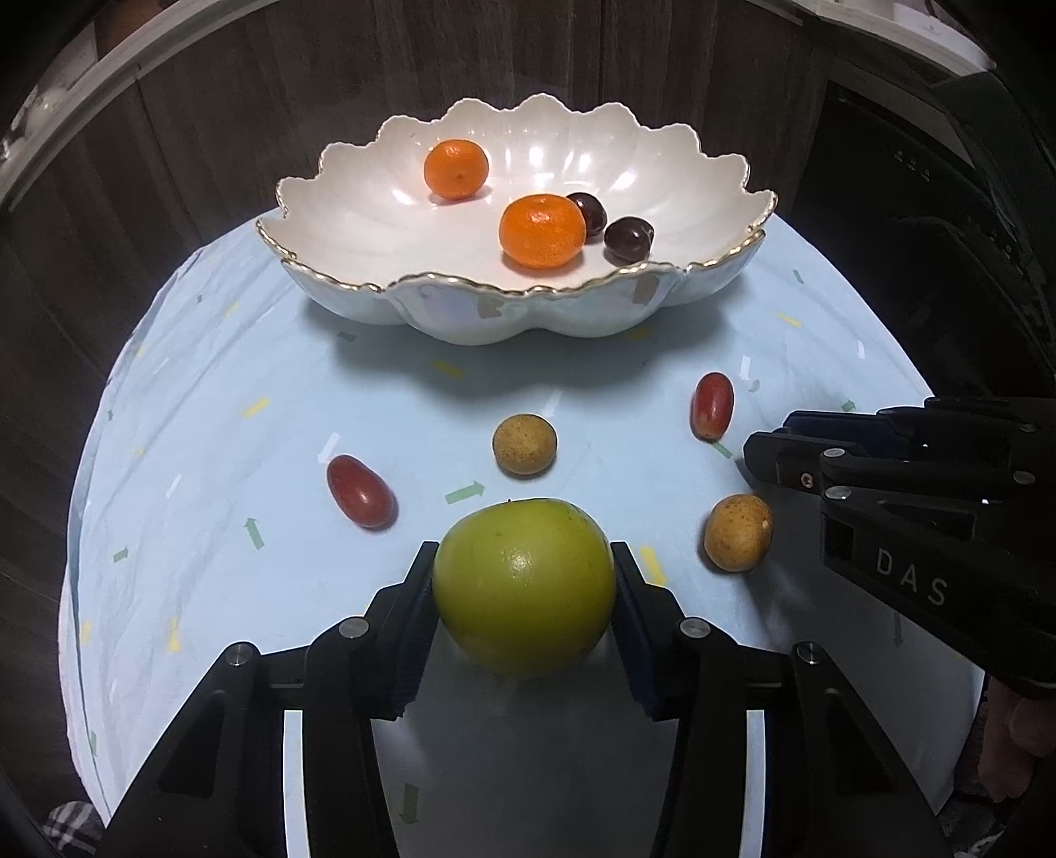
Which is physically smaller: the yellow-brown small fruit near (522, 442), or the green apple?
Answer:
the yellow-brown small fruit
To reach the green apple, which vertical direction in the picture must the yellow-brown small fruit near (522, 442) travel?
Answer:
down
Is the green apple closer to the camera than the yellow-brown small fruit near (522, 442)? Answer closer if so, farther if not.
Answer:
closer
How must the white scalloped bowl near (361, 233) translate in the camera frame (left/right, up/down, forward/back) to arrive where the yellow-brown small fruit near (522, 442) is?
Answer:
0.105 metres to the right / 0.138 metres down / 0.083 metres back
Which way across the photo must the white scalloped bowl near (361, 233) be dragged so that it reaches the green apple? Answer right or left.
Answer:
right
